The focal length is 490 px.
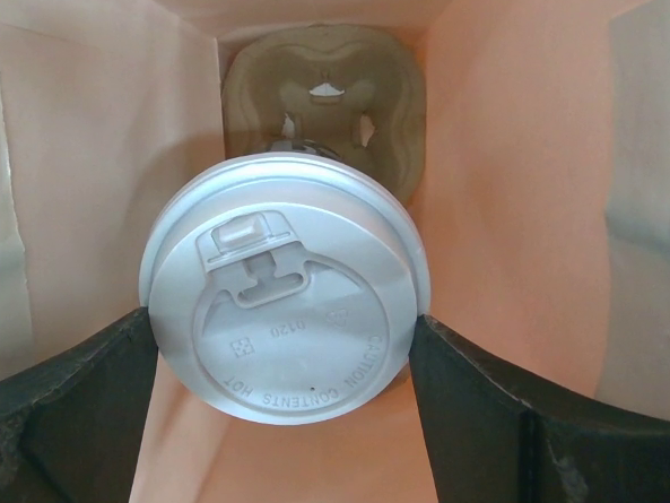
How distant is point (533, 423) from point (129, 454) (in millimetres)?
93

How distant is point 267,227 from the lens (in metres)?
0.123

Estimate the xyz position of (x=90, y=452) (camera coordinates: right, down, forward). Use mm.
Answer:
(-49, 40, 93)

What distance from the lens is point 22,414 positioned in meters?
0.069

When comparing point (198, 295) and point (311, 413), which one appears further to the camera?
point (311, 413)

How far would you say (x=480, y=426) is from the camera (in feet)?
0.311

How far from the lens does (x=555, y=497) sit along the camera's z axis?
69 mm

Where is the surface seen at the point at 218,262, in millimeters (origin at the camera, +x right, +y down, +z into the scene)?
(-30, 3, 123)

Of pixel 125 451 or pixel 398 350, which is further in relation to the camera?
pixel 398 350

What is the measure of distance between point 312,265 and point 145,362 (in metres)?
0.053

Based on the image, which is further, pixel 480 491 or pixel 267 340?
pixel 267 340

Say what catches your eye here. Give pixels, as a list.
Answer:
- cardboard carrier (323, 87)

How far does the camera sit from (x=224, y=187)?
12.7 centimetres

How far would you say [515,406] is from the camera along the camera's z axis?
0.266 ft

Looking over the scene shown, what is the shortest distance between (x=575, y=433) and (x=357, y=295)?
0.073 m

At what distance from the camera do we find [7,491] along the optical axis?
64 millimetres

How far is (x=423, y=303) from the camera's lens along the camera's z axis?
0.459 ft

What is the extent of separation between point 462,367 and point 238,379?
6.7 cm
